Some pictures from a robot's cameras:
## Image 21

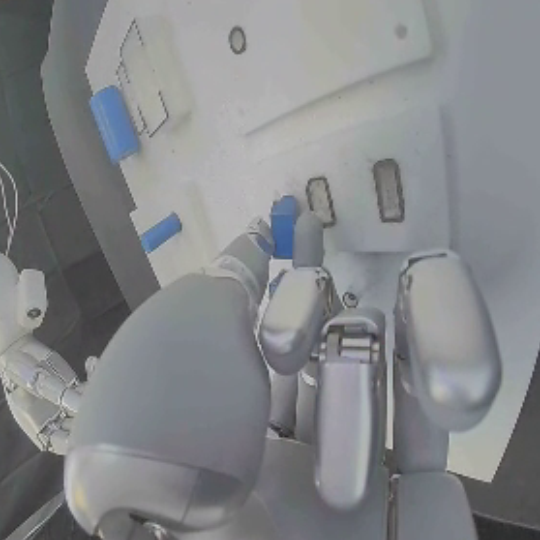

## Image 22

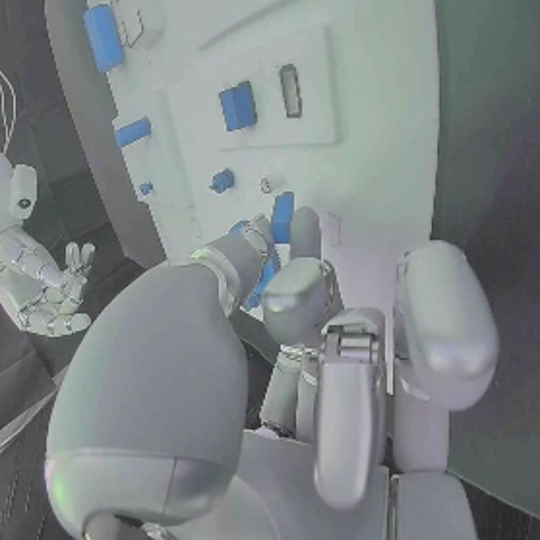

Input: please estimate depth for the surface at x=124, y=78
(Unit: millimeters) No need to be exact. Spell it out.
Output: two hundred fifty-nine millimetres
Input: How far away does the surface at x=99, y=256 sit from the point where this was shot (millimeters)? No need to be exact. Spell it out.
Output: one thousand ninety millimetres
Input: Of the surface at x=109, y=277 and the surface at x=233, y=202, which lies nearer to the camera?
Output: the surface at x=233, y=202
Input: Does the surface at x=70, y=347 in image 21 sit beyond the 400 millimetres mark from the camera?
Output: yes
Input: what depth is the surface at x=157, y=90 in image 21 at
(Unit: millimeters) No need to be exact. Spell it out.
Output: one hundred fifty-eight millimetres
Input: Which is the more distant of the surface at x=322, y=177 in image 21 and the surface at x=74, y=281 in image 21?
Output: the surface at x=74, y=281 in image 21
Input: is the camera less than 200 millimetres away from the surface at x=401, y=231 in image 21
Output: yes
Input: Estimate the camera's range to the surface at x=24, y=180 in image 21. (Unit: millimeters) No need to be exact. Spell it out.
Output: seven hundred twelve millimetres
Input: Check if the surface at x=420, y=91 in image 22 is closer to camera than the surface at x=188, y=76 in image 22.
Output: yes
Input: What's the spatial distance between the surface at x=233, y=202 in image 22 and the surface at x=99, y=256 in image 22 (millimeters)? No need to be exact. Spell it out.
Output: one thousand one hundred sixty millimetres
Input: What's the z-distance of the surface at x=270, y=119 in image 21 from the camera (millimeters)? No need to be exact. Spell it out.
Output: one hundred thirty-three millimetres
